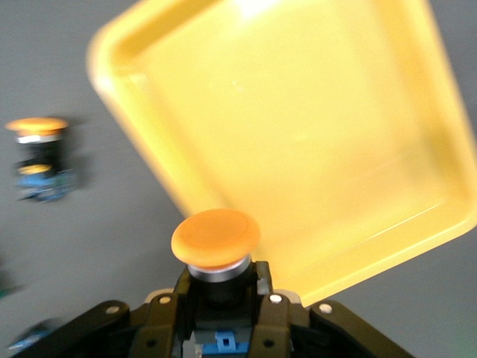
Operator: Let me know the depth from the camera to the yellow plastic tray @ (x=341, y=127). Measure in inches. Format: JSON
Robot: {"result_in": 11.3}
